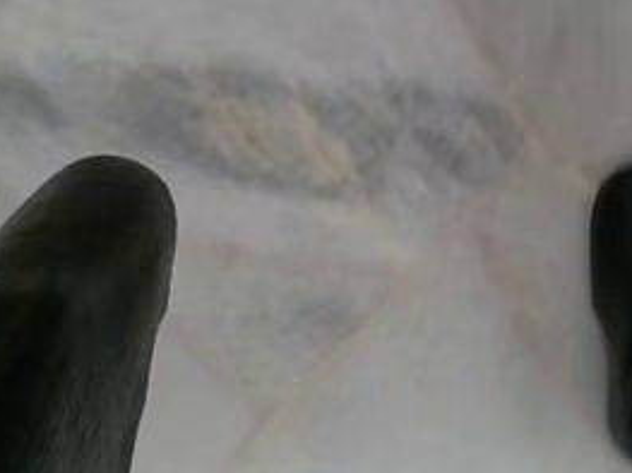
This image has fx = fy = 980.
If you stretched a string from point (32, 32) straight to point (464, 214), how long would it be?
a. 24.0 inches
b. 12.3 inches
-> b. 12.3 inches
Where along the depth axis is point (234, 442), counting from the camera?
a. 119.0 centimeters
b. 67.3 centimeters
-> b. 67.3 centimeters
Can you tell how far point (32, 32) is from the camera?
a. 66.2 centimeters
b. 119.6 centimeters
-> a. 66.2 centimeters
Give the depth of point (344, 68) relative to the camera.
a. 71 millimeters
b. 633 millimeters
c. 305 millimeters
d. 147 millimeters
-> b. 633 millimeters
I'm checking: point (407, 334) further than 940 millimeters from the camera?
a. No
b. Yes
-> a. No
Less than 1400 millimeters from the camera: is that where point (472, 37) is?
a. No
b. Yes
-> b. Yes
